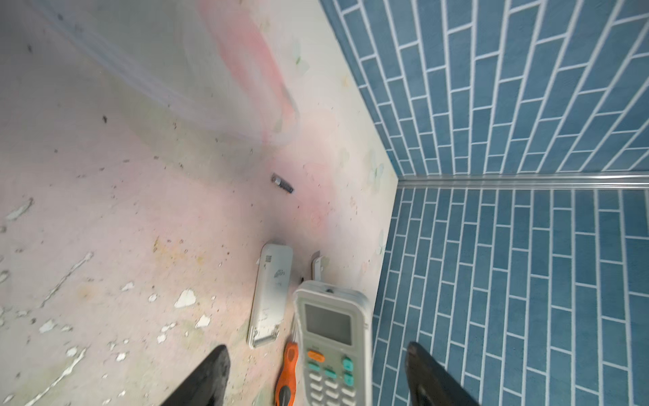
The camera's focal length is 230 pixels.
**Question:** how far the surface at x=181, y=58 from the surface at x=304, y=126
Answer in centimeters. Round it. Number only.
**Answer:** 19

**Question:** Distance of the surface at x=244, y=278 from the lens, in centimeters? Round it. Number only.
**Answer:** 30

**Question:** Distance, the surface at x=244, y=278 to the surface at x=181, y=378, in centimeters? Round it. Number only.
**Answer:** 11

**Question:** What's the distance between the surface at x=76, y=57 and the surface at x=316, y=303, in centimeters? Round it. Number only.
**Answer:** 24

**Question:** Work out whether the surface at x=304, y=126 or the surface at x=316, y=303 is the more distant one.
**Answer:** surface at x=304, y=126

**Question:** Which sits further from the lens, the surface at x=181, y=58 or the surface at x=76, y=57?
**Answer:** surface at x=181, y=58

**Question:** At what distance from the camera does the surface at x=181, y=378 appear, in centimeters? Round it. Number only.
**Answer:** 24

